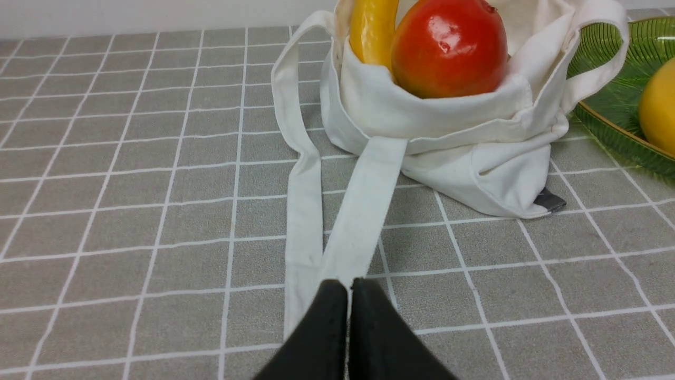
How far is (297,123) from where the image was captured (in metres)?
0.37

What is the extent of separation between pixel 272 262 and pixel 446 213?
120mm

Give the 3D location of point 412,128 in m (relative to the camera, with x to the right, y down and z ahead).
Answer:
(0.048, -0.044, 0.312)

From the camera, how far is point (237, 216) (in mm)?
322

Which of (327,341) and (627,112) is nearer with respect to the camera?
(327,341)

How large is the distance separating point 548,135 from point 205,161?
0.826 ft

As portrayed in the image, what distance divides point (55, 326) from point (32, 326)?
12 millimetres

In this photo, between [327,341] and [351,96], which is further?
[351,96]

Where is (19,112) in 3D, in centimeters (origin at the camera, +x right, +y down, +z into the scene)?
(-27.8, -7.3, 41.6)

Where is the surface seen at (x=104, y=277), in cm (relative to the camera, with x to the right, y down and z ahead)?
(-14.1, 4.9, 28.7)

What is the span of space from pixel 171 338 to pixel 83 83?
0.997 ft

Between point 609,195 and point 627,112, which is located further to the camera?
point 627,112

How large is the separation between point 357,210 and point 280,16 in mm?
364

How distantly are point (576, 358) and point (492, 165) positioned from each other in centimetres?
12.3

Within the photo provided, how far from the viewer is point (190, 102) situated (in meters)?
0.43

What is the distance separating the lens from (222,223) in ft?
1.04

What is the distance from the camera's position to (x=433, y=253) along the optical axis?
0.29 meters

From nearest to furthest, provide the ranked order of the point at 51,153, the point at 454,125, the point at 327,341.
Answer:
the point at 327,341 < the point at 454,125 < the point at 51,153

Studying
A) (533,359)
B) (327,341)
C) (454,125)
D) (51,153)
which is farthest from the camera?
(51,153)

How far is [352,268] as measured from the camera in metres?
0.24

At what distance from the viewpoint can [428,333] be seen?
25.6 centimetres

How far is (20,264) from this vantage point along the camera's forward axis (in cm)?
29.4

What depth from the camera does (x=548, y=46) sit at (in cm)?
32.8
